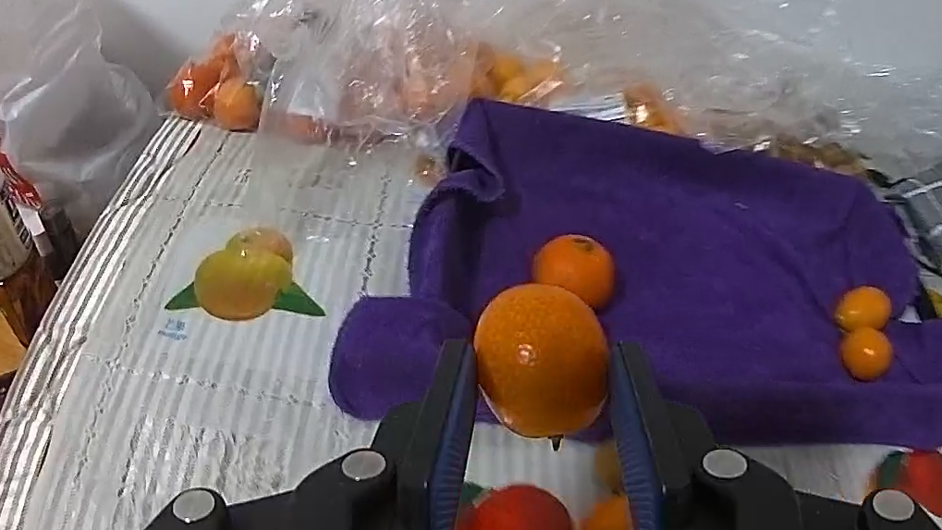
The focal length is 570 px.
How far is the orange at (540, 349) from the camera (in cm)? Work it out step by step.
Real size ≈ 3.4 cm
Opposite edges: (540, 284), (540, 437)
Size in the image = 437 - 284 = 153 px
Distance = focal length × real size / size in the image = 570 × 3.4 / 153 = 12.7 cm
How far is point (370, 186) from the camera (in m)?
0.349
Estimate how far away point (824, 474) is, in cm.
25.2
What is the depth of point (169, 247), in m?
0.275
